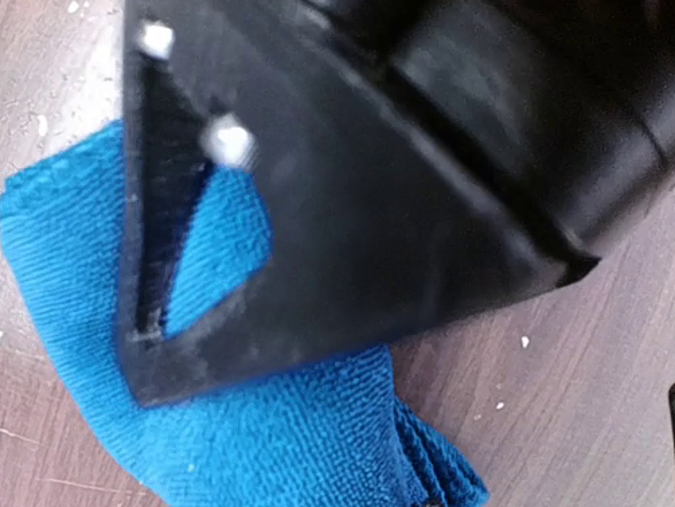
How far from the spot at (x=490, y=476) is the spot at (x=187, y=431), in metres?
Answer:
Approximately 0.109 metres.
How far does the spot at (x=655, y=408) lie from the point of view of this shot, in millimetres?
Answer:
Approximately 141 millimetres.
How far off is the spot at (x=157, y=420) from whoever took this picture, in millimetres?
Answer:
Approximately 73 millimetres.
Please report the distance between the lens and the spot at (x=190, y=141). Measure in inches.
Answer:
Approximately 2.6 inches.
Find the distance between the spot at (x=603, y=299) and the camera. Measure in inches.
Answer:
Approximately 5.3 inches.
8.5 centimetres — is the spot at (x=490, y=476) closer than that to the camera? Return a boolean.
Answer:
False
